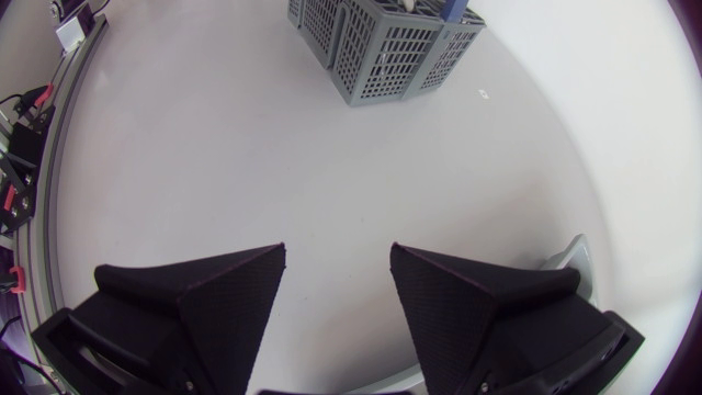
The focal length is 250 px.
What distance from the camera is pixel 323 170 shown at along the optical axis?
0.223 metres

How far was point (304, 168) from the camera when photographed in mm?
220

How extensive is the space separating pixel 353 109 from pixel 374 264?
6.27 inches

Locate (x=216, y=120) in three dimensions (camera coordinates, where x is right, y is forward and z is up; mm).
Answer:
(-124, 222, 65)

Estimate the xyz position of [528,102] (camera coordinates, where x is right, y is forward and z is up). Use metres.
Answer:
(0.366, 0.368, 0.161)

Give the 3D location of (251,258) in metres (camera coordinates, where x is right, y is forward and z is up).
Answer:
(-0.030, 0.078, -0.025)

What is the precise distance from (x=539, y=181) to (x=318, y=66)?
0.351 m

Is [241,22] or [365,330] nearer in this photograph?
[365,330]

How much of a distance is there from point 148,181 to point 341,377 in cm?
24.3

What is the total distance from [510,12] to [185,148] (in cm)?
72.2

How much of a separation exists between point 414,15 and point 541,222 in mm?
302

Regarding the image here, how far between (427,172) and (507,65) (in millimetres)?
403

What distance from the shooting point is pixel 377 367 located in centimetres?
16.4

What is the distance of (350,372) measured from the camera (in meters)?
0.159

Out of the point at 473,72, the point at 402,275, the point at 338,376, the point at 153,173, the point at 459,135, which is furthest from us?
the point at 473,72

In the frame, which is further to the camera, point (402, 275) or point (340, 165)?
point (340, 165)

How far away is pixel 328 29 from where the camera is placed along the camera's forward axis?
8.99 inches

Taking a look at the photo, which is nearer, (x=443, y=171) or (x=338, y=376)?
(x=338, y=376)

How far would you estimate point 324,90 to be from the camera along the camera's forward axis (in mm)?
261

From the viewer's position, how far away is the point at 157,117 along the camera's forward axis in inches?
8.27

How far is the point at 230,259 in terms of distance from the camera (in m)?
0.074

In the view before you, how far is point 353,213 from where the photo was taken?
0.213 metres

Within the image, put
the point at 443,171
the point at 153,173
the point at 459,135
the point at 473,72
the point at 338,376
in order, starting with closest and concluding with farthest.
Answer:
the point at 338,376
the point at 153,173
the point at 443,171
the point at 459,135
the point at 473,72
